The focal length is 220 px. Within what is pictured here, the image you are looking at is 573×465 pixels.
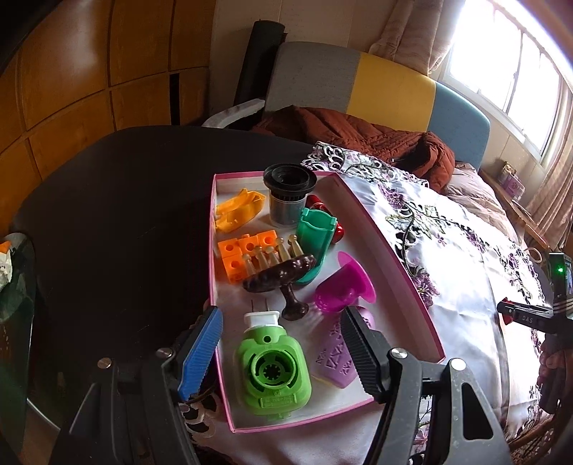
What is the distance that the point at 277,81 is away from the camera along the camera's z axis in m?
0.795

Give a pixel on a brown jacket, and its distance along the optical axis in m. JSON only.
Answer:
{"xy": [376, 140], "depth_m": 0.669}

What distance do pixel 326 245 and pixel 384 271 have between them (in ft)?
0.286

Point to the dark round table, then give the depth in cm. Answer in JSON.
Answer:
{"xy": [118, 215], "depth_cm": 25.8}

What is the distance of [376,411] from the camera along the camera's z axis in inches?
5.41

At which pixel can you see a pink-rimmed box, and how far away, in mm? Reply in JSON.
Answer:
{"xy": [394, 272], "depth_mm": 218}

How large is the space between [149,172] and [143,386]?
0.394 metres

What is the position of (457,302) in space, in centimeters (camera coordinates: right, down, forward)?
(24.0, 7.2, 22.3)

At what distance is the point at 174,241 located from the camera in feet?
0.781

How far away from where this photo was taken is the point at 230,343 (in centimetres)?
16.7

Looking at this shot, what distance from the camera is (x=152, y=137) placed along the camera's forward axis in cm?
45.6

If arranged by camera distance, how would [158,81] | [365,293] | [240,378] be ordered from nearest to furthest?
[240,378], [365,293], [158,81]

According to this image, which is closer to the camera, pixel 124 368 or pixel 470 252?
pixel 124 368

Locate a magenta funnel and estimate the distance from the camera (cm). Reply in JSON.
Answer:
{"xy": [346, 290], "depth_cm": 17.5}

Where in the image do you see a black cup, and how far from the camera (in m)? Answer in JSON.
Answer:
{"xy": [288, 193], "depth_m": 0.219}

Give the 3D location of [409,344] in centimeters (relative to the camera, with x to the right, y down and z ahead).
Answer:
(12.8, 9.5, 17.8)

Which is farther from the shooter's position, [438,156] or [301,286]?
[438,156]

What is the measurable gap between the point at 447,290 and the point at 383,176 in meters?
0.284

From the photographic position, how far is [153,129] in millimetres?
499

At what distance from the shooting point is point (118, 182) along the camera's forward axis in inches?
12.24

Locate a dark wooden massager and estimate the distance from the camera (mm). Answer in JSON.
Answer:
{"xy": [279, 275], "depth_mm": 157}

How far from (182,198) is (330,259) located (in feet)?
0.732

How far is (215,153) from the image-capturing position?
1.295ft
